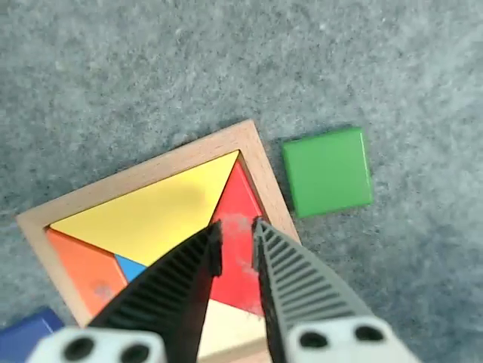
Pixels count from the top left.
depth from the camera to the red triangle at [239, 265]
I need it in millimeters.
161 millimeters
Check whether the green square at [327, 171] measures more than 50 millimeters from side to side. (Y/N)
N
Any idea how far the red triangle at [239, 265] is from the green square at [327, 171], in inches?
2.3 inches
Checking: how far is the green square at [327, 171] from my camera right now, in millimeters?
152 millimeters
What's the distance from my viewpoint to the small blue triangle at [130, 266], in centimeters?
16.6 centimeters
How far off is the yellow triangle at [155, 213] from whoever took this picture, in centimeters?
15.9 centimeters
